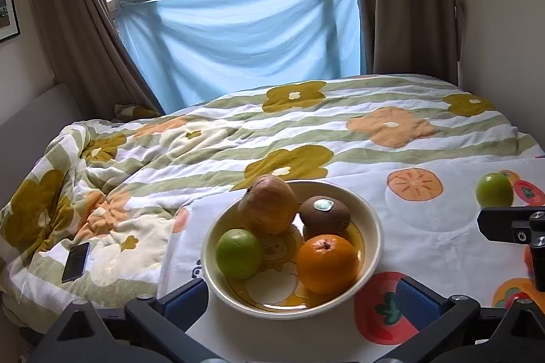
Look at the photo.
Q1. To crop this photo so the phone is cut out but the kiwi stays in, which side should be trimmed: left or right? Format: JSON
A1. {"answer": "left"}

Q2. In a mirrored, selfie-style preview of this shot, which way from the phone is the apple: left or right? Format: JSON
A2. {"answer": "left"}

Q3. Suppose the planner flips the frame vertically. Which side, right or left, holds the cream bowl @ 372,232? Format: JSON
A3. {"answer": "right"}

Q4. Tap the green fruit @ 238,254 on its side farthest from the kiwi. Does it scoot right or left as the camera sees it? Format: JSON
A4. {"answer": "right"}

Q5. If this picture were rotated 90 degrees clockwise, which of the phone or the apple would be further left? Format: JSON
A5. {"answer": "the phone"}

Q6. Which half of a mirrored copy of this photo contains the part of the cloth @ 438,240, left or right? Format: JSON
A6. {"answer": "left"}

